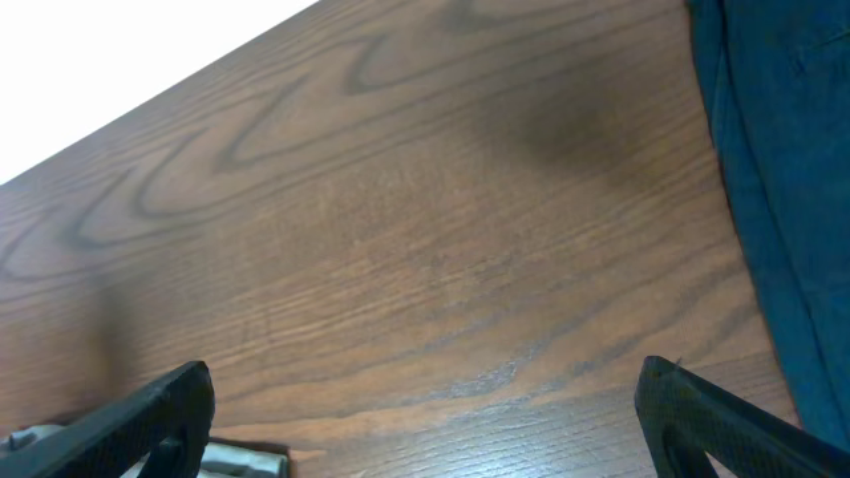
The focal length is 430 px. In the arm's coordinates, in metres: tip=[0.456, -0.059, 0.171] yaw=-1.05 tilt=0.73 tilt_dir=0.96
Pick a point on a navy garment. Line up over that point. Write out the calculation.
Navy garment: pixel (772, 45)
Spot straight below the gripper: (526, 356)
Offset right in the image ≈ 0.141 m
Offset up in the image ≈ 0.168 m
Image right, in the arm's axes = (cos(yaw), sin(yaw)) = (cos(-1.05), sin(-1.05)) = (0.498, -0.867)
Image up, in the arm's axes = (-sin(yaw), cos(yaw)) = (0.867, 0.498)
Move = offset right · image right + offset up · image up = 0.141 · (0.498, -0.867) + 0.168 · (0.867, 0.498) = (0.216, -0.039) m
New position = tip + move = (0.456, -0.059) + (0.216, -0.039) = (0.672, -0.098) m
Length of the move = √(0.216² + (-0.039)²) = 0.219 m
Lined up before moving (within 0.02 m)? 0.219 ≥ 0.02, so no
